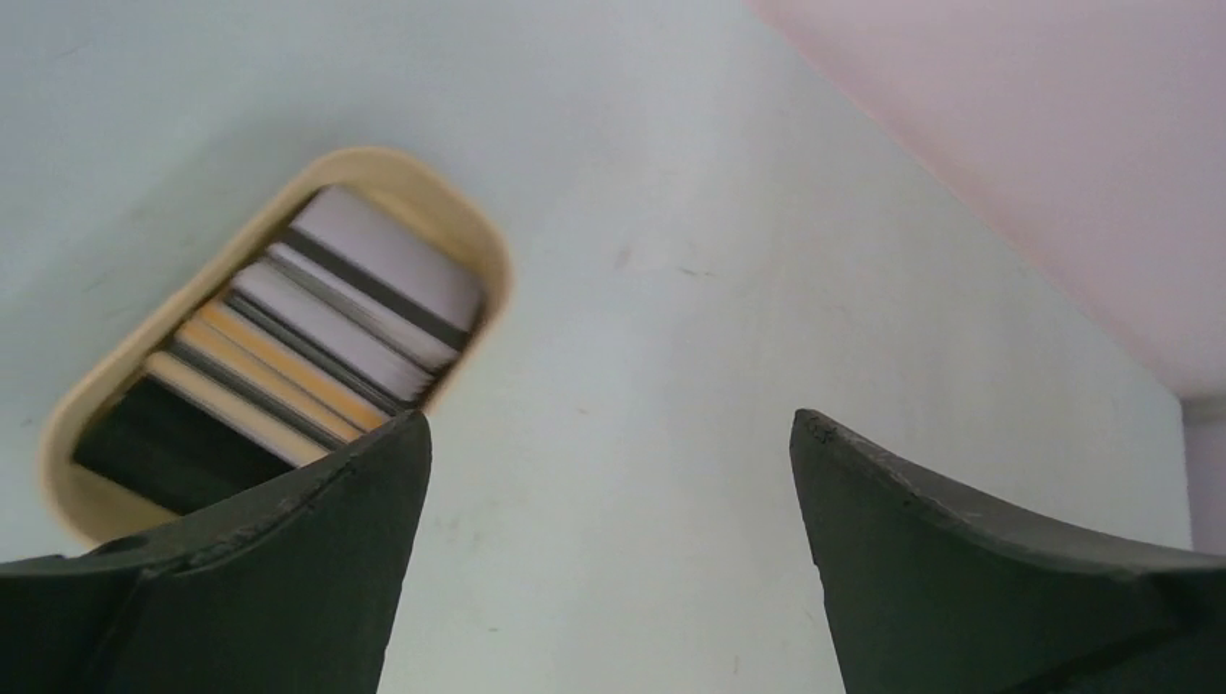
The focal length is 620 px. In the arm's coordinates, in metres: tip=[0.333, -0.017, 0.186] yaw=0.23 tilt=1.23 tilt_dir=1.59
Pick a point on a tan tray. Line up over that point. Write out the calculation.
Tan tray: at (100, 509)
Spot straight below the gripper: (426, 480)
Error right in the picture ≈ -0.118 m
Error up in the picture ≈ -0.017 m
Picture right, in the arm's axes = (cos(yaw), sin(yaw)) = (cos(0.23), sin(0.23)) = (0.974, 0.228)
Picture up, in the arm's axes = (-sin(yaw), cos(yaw)) = (-0.228, 0.974)
Move = error right * picture right + error up * picture up = -0.118 * (0.974, 0.228) + (-0.017) * (-0.228, 0.974) = (-0.111, -0.043) m
New position = tip + move = (0.333, -0.017) + (-0.111, -0.043) = (0.222, -0.060) m
Length of the move = sqrt((-0.111)^2 + (-0.043)^2) = 0.119 m
Lined up before moving (within 0.02 m)? 0.119 >= 0.02, so no
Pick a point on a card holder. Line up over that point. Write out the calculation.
Card holder: at (214, 354)
Spot straight below the gripper: (426, 480)
Error right in the picture ≈ -0.093 m
Error up in the picture ≈ 0.043 m
Picture right, in the arm's axes = (cos(yaw), sin(yaw)) = (cos(0.23), sin(0.23)) = (0.974, 0.228)
Picture up, in the arm's axes = (-sin(yaw), cos(yaw)) = (-0.228, 0.974)
Move = error right * picture right + error up * picture up = -0.093 * (0.974, 0.228) + 0.043 * (-0.228, 0.974) = (-0.100, 0.021) m
New position = tip + move = (0.333, -0.017) + (-0.100, 0.021) = (0.233, 0.004) m
Length of the move = sqrt((-0.100)^2 + 0.021^2) = 0.102 m
Lined up before moving (within 0.02 m)? 0.102 >= 0.02, so no
